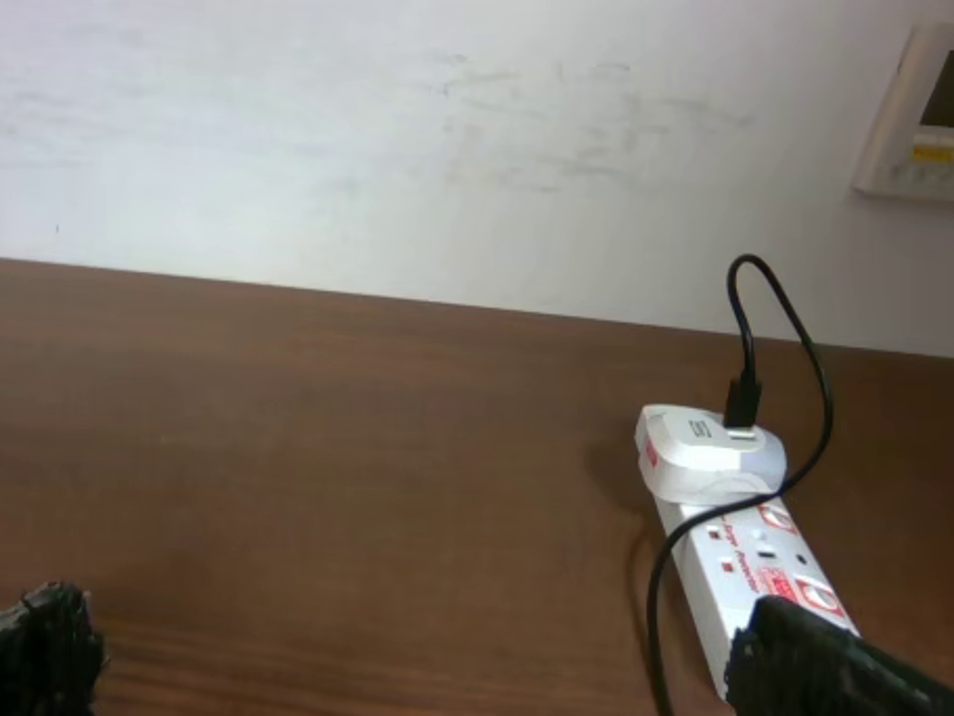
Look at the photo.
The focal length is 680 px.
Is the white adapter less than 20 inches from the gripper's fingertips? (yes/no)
yes
